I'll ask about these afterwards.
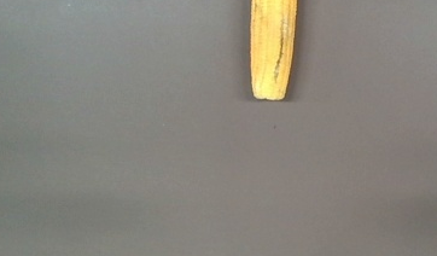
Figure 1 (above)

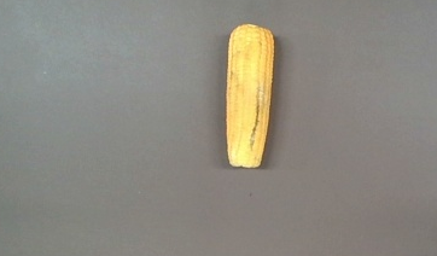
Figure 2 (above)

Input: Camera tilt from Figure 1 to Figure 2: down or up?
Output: up
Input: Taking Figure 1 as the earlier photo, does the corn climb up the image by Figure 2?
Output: no
